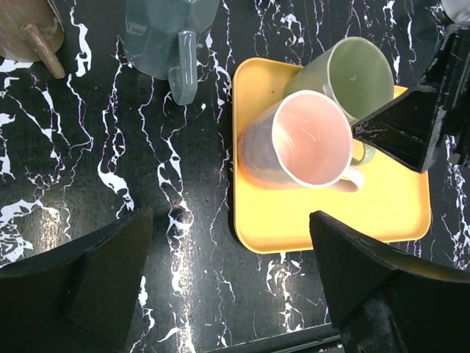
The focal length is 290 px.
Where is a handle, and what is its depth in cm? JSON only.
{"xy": [183, 75], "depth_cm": 24.2}
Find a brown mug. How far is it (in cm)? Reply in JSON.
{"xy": [31, 29], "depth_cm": 21.5}
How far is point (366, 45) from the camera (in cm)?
28.8
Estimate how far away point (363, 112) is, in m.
0.315
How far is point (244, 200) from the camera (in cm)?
31.6
